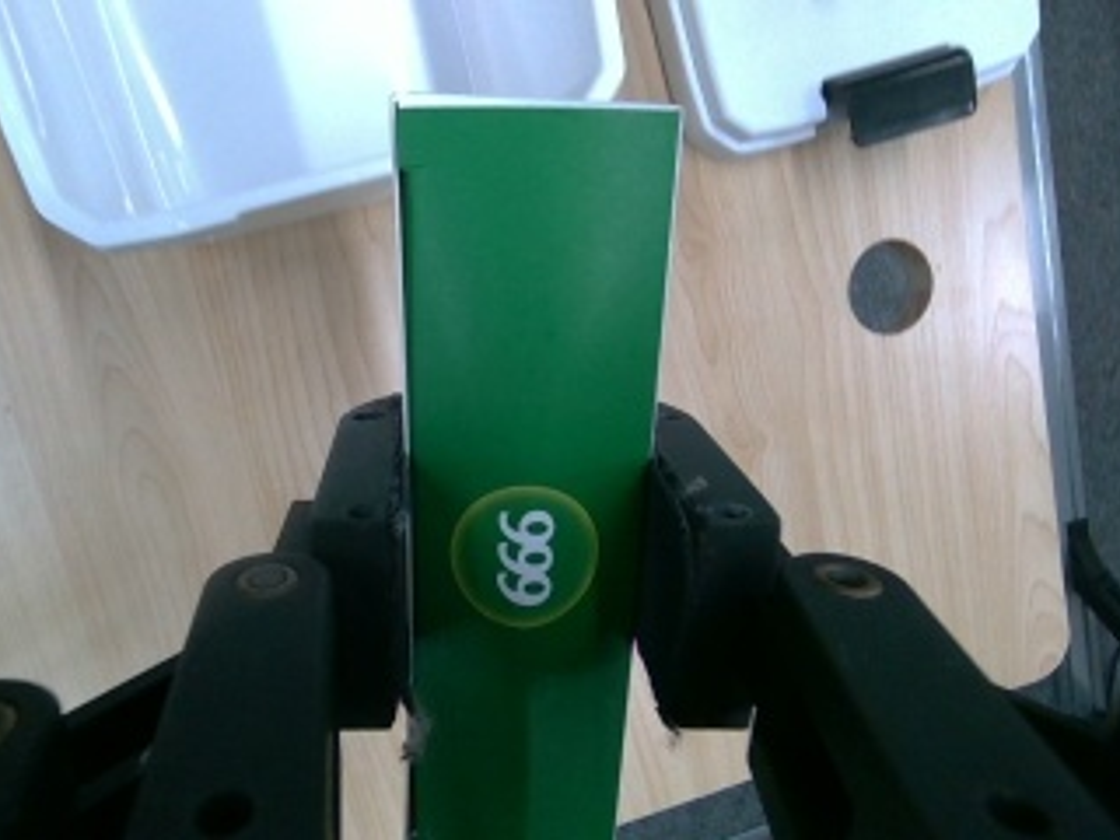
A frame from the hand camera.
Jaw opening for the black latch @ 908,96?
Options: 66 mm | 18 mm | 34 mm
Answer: 34 mm
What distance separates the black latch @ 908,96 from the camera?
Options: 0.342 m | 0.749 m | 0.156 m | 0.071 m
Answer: 0.342 m
